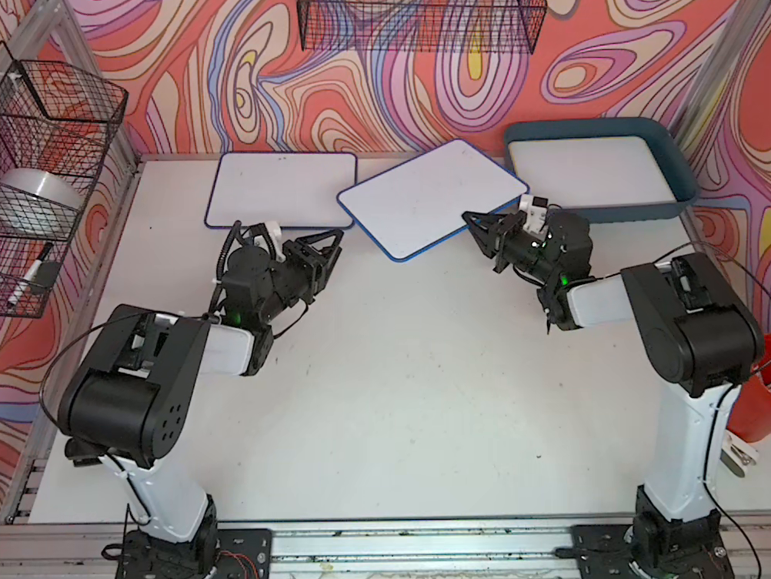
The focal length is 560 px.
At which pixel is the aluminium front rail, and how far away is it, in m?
(1, 564), 0.759 m
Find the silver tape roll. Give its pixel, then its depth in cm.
(45, 202), 70.8 cm
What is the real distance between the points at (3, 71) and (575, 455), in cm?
100.8
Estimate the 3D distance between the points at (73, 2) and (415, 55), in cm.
61.6
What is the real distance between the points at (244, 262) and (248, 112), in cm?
51.9
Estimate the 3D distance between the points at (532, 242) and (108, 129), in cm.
65.6
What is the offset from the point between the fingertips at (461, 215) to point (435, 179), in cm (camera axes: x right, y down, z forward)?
-3.3, -6.9, 9.5
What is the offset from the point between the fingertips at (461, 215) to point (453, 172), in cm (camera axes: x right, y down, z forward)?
0.1, -8.1, 10.0
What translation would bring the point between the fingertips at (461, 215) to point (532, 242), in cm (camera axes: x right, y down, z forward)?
9.8, 4.1, -8.6
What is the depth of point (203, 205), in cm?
114.1
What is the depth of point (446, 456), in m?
0.849
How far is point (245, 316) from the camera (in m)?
0.759
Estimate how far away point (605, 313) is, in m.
0.716
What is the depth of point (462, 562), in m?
0.757
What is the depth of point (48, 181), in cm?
74.7
